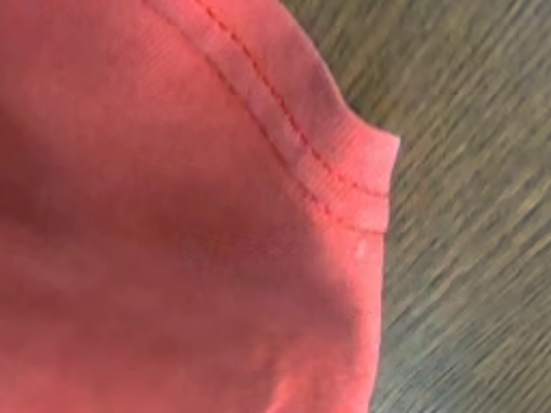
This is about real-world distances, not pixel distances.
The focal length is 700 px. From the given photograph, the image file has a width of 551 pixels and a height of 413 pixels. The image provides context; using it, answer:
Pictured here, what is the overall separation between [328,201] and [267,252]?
16 millimetres

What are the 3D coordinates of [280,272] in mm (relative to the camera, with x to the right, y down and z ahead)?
(1, 12, 130)

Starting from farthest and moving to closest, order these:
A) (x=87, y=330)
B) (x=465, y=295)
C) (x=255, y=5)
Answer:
1. (x=87, y=330)
2. (x=465, y=295)
3. (x=255, y=5)

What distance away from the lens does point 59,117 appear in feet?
0.401

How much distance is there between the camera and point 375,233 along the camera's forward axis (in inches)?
4.84

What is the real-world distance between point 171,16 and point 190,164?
0.026 metres

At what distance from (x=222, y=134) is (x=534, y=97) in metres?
0.050

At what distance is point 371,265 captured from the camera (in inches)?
4.98

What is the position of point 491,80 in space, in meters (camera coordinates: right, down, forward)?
(0.033, -0.019, 0.106)

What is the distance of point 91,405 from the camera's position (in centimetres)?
15.9

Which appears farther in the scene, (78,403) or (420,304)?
(78,403)

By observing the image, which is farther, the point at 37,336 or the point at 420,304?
the point at 37,336

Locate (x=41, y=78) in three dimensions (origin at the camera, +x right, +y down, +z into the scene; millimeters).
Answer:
(-39, -22, 119)

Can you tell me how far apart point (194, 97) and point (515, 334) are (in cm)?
7.3

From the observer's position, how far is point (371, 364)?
13.7 cm

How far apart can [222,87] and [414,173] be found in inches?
1.37

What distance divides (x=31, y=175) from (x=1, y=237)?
0.057ft

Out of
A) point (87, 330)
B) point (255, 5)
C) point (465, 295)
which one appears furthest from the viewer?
point (87, 330)

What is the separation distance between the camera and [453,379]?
137 millimetres

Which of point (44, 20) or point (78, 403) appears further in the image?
point (78, 403)

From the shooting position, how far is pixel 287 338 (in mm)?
137

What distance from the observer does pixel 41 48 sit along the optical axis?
116mm

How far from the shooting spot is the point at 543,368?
5.16 inches
